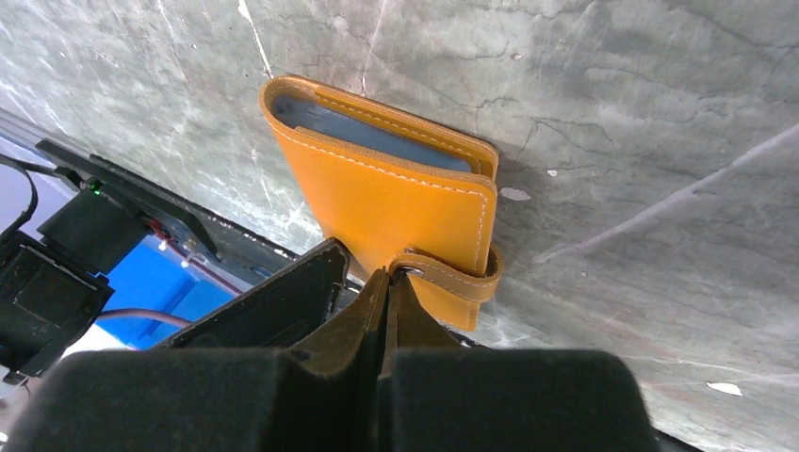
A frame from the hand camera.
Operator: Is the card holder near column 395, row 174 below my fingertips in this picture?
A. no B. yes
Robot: A
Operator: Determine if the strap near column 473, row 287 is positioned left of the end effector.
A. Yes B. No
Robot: B
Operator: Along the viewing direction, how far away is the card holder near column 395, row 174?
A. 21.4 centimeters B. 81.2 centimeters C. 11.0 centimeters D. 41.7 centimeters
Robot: C
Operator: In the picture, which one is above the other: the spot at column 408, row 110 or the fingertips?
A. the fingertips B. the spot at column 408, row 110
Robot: B
